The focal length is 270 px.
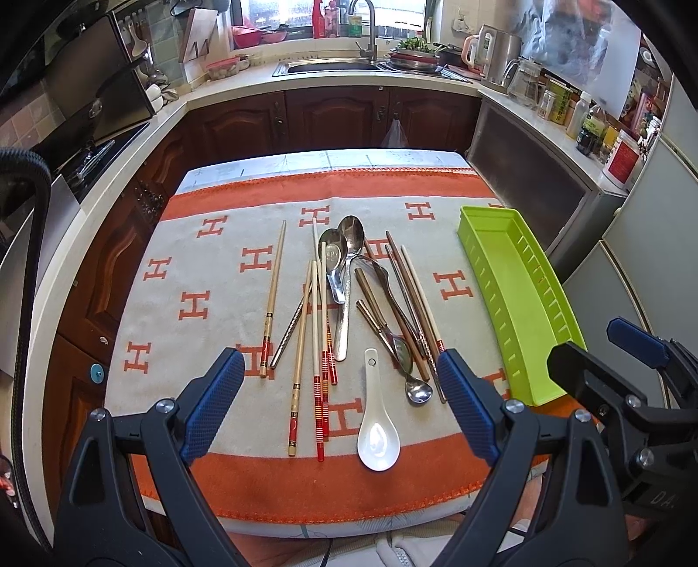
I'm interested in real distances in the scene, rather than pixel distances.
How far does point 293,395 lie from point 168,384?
15.7 centimetres

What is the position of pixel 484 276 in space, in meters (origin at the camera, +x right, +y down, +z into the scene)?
(0.188, 0.004, 0.318)

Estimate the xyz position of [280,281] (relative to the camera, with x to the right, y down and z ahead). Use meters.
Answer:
(-0.080, 0.010, 0.343)

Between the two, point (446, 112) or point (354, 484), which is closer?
point (354, 484)

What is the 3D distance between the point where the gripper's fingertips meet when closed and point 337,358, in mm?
161

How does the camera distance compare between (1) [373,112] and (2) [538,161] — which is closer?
(2) [538,161]

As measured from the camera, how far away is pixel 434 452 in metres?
0.21

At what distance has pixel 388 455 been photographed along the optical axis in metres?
0.21

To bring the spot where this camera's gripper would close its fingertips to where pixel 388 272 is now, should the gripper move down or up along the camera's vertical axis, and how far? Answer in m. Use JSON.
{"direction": "up", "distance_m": 0.036}

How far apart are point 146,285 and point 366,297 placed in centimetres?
33.3

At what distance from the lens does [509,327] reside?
0.26 m

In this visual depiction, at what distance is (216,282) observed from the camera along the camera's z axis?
340 millimetres

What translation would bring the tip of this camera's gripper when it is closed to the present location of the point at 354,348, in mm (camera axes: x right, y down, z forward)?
(14, 48, 159)

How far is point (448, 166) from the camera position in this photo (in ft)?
1.74

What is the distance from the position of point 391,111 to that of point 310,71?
1.168 feet

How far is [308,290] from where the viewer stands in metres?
0.33

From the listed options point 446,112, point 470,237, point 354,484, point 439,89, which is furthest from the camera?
point 446,112

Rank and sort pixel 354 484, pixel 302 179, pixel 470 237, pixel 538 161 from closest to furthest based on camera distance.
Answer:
pixel 354 484
pixel 470 237
pixel 302 179
pixel 538 161

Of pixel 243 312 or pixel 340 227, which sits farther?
pixel 340 227

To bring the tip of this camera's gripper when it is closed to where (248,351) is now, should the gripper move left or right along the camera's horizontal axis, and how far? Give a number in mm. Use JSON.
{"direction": "left", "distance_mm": 106}

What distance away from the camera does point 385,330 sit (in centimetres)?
29.7

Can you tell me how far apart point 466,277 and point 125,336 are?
49.2 cm

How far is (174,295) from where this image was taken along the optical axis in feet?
1.07

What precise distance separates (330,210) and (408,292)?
0.19 metres

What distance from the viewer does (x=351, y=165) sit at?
0.52m

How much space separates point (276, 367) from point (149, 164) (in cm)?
62.9

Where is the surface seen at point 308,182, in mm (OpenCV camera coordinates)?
(-61, -167, 472)
